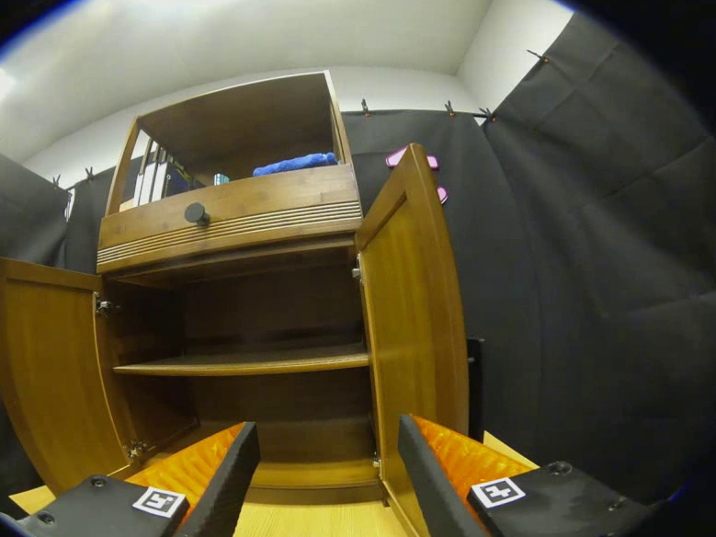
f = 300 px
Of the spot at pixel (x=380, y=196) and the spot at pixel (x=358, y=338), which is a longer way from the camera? The spot at pixel (x=358, y=338).
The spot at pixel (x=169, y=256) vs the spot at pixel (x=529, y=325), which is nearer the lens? The spot at pixel (x=169, y=256).
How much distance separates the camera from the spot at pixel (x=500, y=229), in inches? 40.0 inches.
